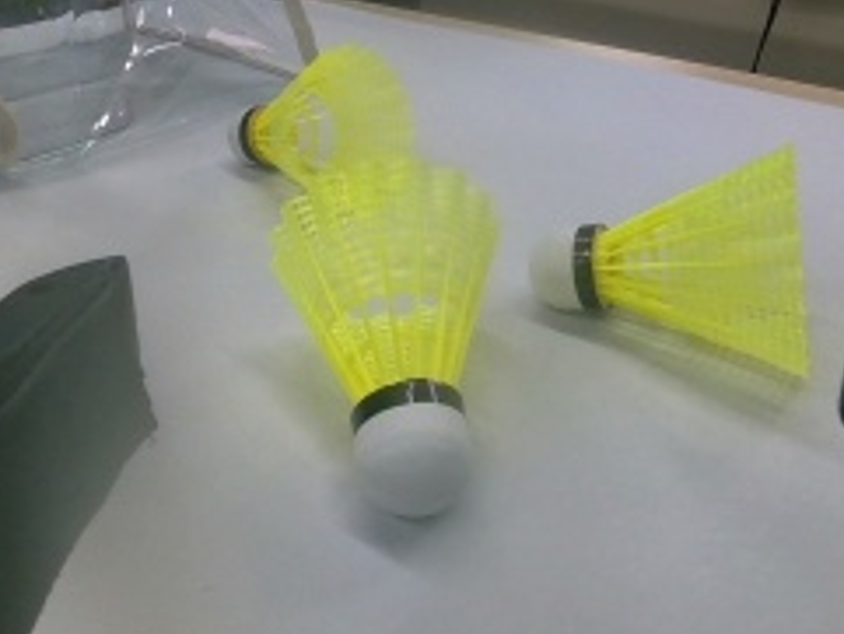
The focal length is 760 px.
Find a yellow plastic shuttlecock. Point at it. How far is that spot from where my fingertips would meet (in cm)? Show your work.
Where the fingertips would meet: at (483, 278), depth ≈ 11.2 cm
Yellow plastic shuttlecock: at (383, 236), depth ≈ 19.0 cm
Forward = object depth − fingertip depth = 19.0 − 11.2 = 7.8 cm
Right of the fingertips ≈ -1.9 cm
Down from the fingertips ≈ -0.6 cm
Distance = √(forward² + right² + down²) = √(7.8² + (-1.9)² + (-0.6)²) = 8.1 cm
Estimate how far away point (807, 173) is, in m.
0.335
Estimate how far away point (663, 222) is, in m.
0.217
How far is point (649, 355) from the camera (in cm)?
22.3
